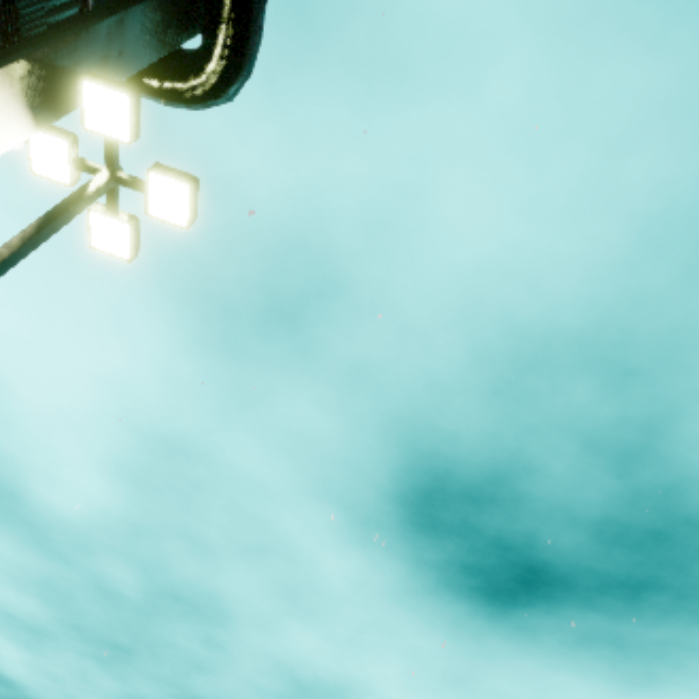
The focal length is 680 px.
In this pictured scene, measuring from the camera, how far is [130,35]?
10.1 metres

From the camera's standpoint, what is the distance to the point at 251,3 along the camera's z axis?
37.2 feet

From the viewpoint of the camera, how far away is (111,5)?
9.62 m

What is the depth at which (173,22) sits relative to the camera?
11.2 meters

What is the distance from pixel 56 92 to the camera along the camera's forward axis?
344 inches
